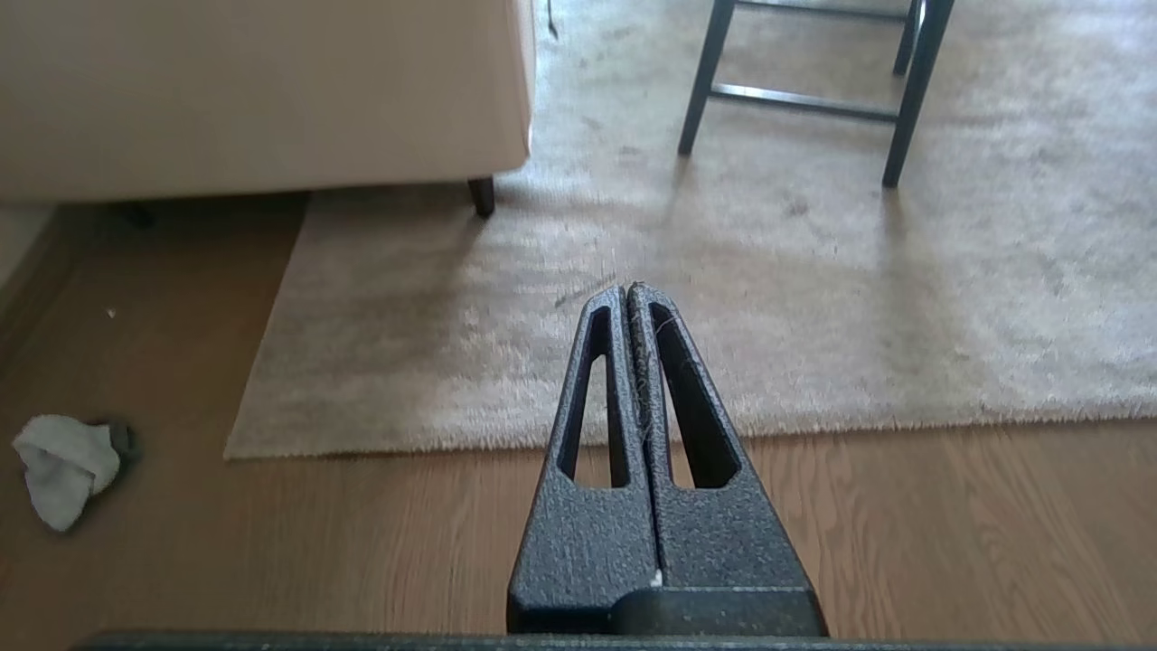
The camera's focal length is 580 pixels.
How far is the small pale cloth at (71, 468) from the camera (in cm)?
75.9
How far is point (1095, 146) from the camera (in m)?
1.067
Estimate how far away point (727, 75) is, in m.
1.246
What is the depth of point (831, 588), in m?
0.670
